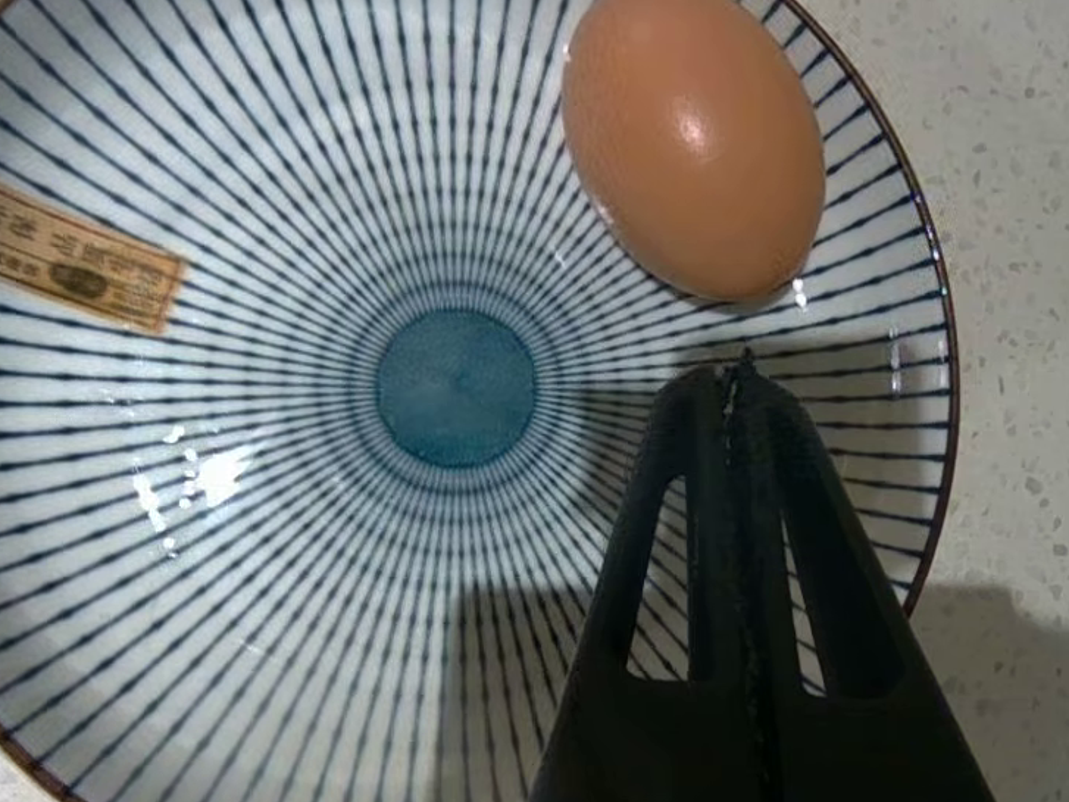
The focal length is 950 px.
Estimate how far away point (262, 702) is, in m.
0.17
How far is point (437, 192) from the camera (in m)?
0.18
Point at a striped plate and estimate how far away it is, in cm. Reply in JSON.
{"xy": [130, 536], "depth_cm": 16.5}
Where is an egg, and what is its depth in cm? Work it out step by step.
Position in the image: (696, 137)
Opposite edges: (595, 204), (799, 75)
Size in the image = √((799 − 595)² + (204 − 75)²) = 241 px
True size ≈ 4.2 cm
Depth = focal length × true size ÷ size in the image = 950 × 4.2 ÷ 241 = 16.6 cm
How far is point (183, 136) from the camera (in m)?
0.17
